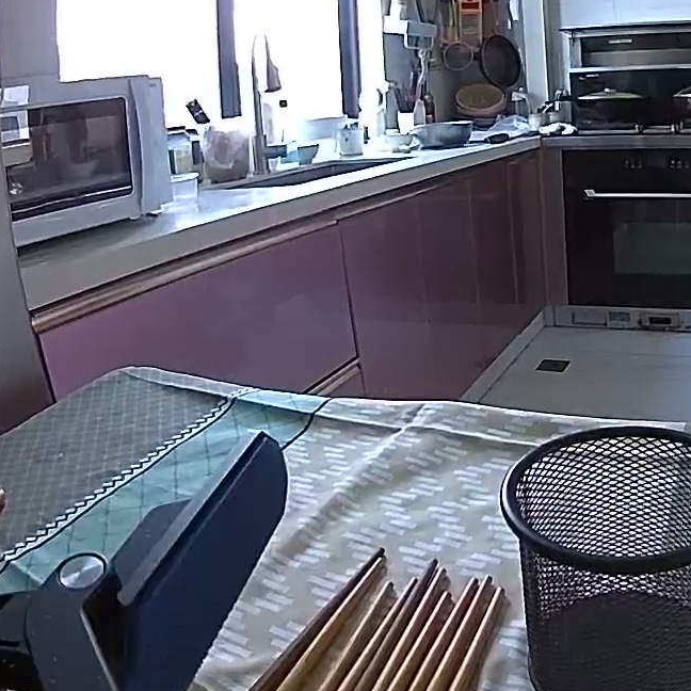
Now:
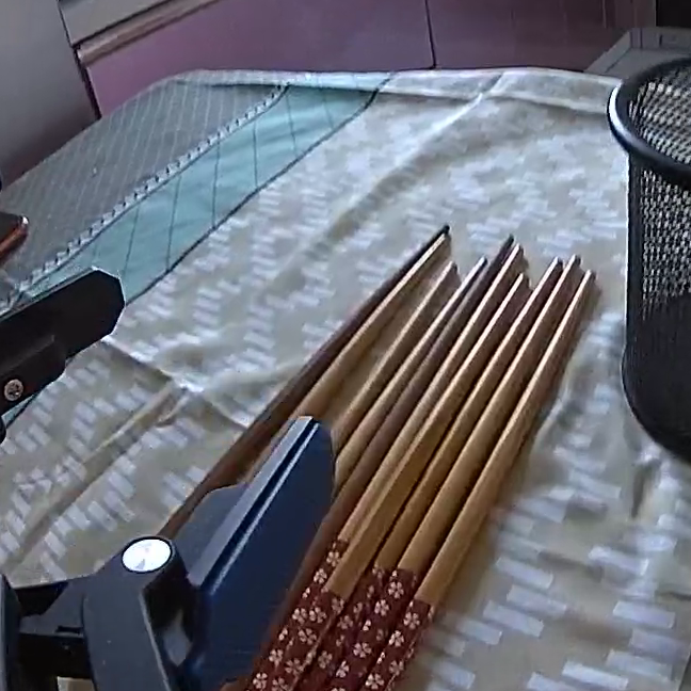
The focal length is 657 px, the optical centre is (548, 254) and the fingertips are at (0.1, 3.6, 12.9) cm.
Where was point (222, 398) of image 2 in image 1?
[207, 680]
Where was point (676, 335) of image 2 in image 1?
[566, 638]
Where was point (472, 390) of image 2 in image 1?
[412, 681]
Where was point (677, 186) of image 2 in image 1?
[554, 560]
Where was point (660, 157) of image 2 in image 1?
[540, 539]
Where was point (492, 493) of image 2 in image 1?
out of view
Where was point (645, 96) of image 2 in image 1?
[529, 479]
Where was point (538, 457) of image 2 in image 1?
out of view
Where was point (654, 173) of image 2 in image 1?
[536, 551]
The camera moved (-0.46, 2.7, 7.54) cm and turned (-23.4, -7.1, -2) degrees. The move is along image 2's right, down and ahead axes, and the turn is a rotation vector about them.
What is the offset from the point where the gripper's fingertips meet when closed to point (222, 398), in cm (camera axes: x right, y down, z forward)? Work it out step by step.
Match in image 1: (207, 680)
Lens distortion: too large to triangulate
Estimated depth ~ 21.6 cm
Right of the camera ~ -12.0 cm
Down from the camera ~ 5.3 cm
From the fingertips = (right, down, depth) - fingertips = (-12.0, 5.3, 21.6) - (0.1, 3.6, 12.9) = (-12.1, 1.7, 8.7) cm
Between the fingers? no
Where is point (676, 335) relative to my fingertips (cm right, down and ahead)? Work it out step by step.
Match in image 1: (566, 638)
Lens distortion: too large to triangulate
Estimated depth ~ 17.0 cm
Right of the camera = (x - centre x) * depth / focal length = (676 - 548) * 17.0 / 657 = 3.3 cm
Down from the camera = (y - centre y) * depth / focal length = (335 - 254) * 17.0 / 657 = 2.1 cm
From the fingertips = (right, down, depth) - fingertips = (3.3, 2.1, 17.0) - (0.1, 3.6, 12.9) = (3.2, -1.5, 4.1) cm
Between the fingers? no
